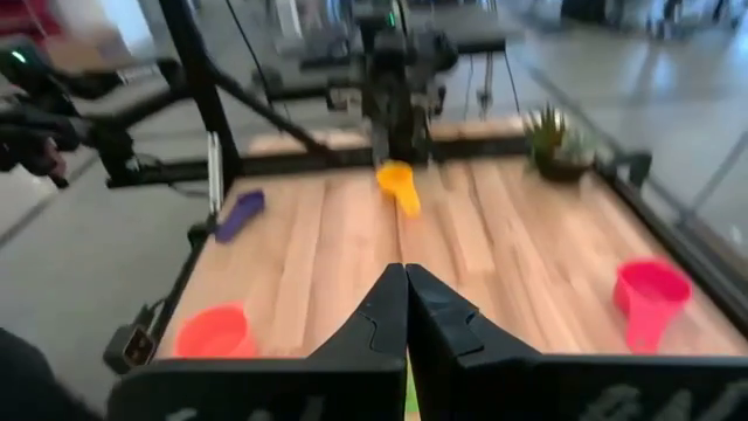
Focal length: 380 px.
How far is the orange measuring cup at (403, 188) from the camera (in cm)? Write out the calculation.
Physical span: about 5.3 cm
Opposite edges: (386, 192), (414, 186)
Span in the image = sqrt((414 - 386)^2 + (192 - 186)^2) = 29 px
Depth = focal length * physical span / span in the image = 380 * 5.3 / 29 = 69.4 cm
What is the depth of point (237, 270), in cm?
59.8
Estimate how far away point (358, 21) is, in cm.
63.4
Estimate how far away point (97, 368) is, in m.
1.36
